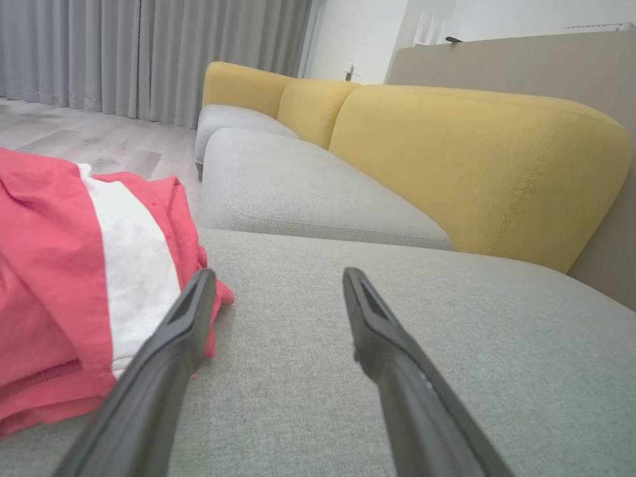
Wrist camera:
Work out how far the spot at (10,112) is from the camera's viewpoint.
approximately 214.8 centimeters

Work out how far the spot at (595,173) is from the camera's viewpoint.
approximately 75.2 centimeters

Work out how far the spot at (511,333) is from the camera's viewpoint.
approximately 34.8 centimeters

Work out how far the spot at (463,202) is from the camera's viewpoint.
approximately 85.4 centimeters

